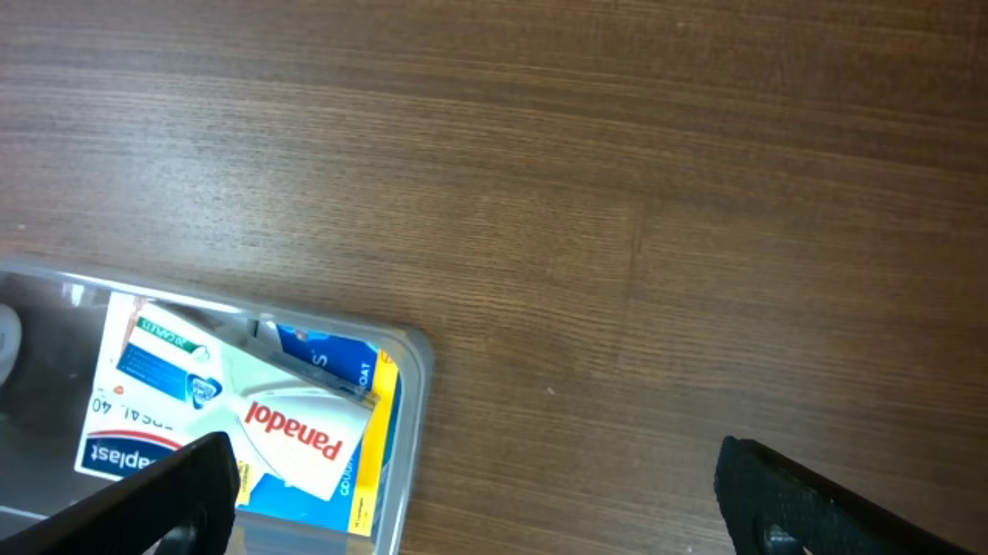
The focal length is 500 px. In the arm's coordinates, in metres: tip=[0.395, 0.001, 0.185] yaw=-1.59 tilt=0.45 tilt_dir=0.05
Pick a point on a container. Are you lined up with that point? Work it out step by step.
Container: at (56, 295)
Spot straight below the gripper: (502, 341)
Error right in the picture ~ -0.284 m
Error up in the picture ~ 0.025 m
Picture right, in the arm's axes = (cos(yaw), sin(yaw)) = (cos(-1.59), sin(-1.59)) = (-0.019, -1.000)
Picture up, in the arm's axes = (-sin(yaw), cos(yaw)) = (1.000, -0.019)
Move = error right * picture right + error up * picture up = -0.284 * (-0.019, -1.000) + 0.025 * (1.000, -0.019) = (0.030, 0.284) m
New position = tip + move = (0.395, 0.001) + (0.030, 0.284) = (0.425, 0.285) m
Length of the move = sqrt(0.030**2 + 0.284**2) = 0.286 m
Lined up (within 0.02 m)? 0.286 >= 0.02, so no
